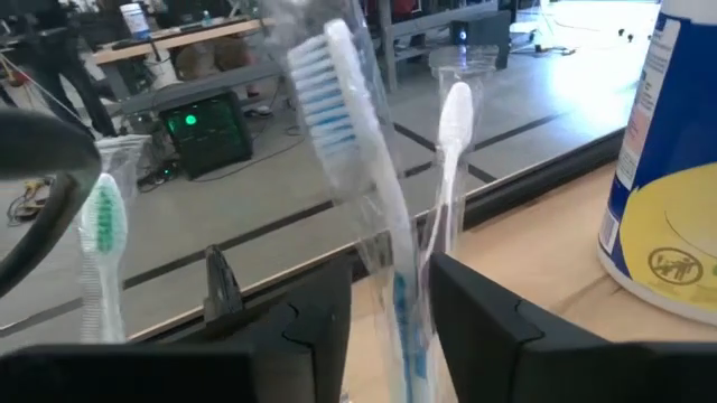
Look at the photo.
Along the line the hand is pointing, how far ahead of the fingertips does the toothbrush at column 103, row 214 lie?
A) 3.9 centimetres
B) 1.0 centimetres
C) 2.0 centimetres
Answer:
C
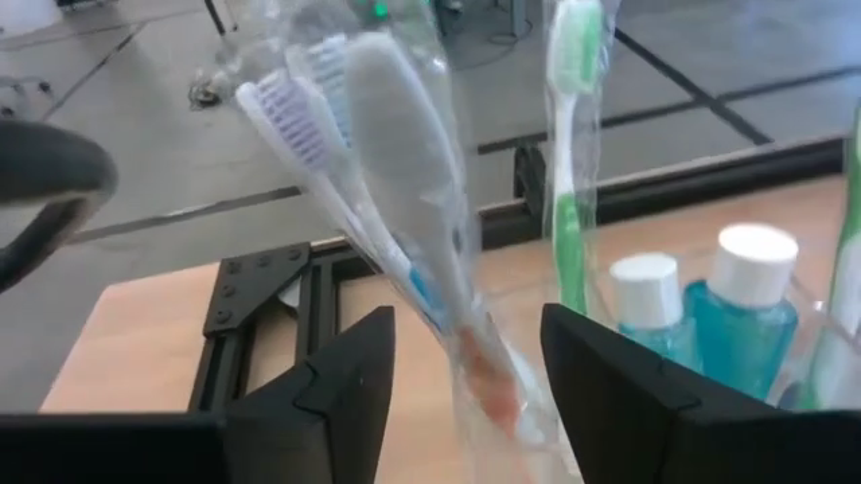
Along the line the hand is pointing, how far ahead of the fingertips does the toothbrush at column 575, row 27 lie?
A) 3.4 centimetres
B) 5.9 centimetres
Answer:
B
